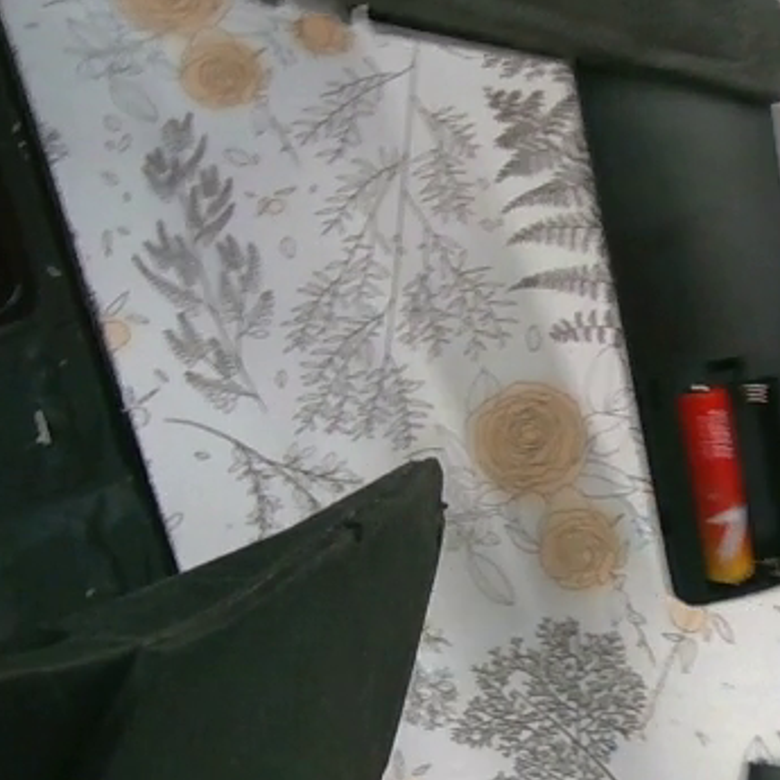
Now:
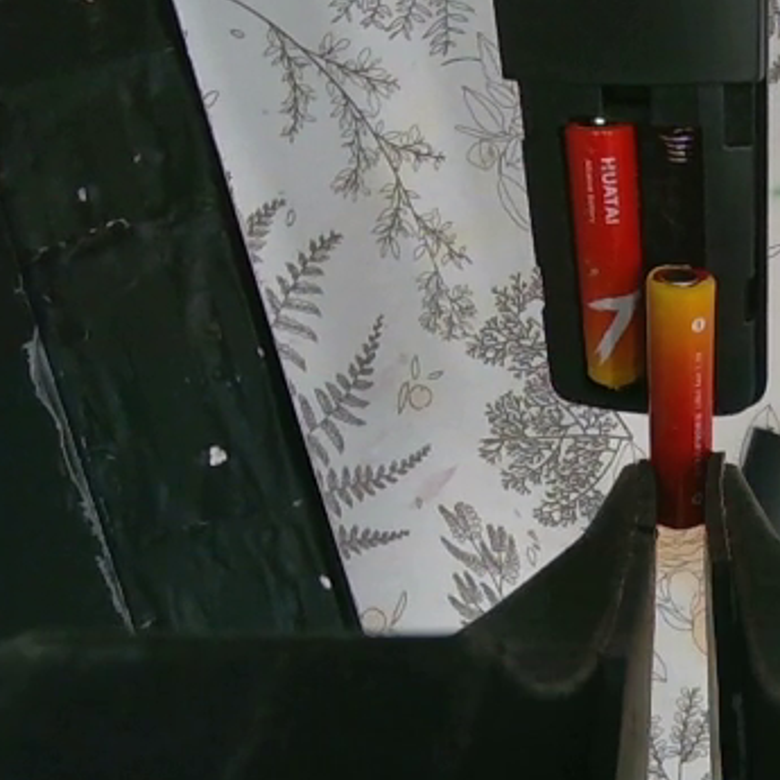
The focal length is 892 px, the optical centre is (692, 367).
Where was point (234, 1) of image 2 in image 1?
[199, 426]
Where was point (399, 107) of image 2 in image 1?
hidden
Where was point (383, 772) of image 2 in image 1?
on the gripper
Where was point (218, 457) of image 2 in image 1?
out of view
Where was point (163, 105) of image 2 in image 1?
[122, 534]
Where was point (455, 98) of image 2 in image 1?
hidden
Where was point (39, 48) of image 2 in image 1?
out of view
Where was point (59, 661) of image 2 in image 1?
on the gripper
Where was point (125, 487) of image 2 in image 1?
out of view
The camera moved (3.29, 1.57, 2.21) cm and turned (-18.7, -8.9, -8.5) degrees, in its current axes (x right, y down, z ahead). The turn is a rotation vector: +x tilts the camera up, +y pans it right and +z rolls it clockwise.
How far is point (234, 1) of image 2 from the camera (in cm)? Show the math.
Match in image 1: (199, 426)
Lens distortion: small
Corrected for the turn = (199, 426) rotated by (18.7, 8.9, 8.5) degrees = (369, 73)
Disparity in x = 369 - 234 = 135 px
Pixels from centre = 369 - 692 = -323 px
Depth = (focal length × move right - pixels from centre × move ahead) / disparity = (892 × 3.29 - (-323) × 2.21) / 135 = (2934.68 - (-713.83)) / 135 = 3648.51 / 135 = 27.0 cm
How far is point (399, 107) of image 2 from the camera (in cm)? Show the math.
Match in image 1: hidden, so can't triangulate
Estimated depth ≈ 27.4 cm
